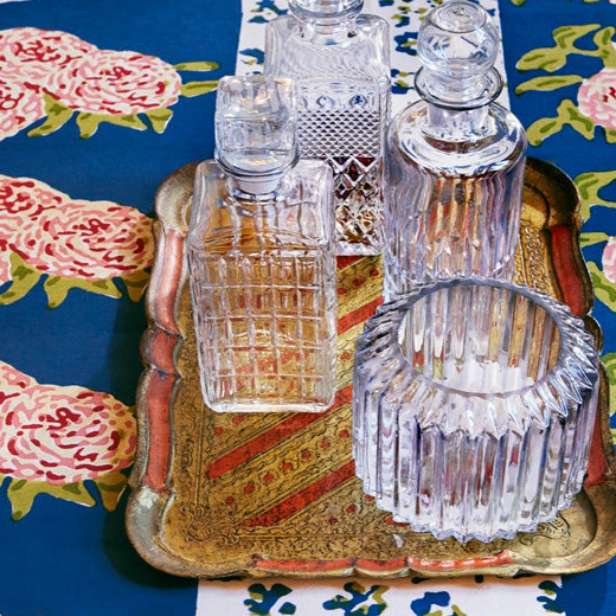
Measure the width of the gold gilt tray from the image. (Unit: cm) Return JSON. -> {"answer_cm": 28.7}
For a two-finger grasp, how wide is the ribbed crystal vase, in cm? Return JSON. -> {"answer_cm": 13.9}
Estimate the distance between the camera and the gold gilt tray. (Unit: cm) Return JSON. -> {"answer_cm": 114.2}
please estimate depth for the tall cut-glass decanter @ column 335, row 57
(Unit: cm) Return JSON. -> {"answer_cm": 123.0}
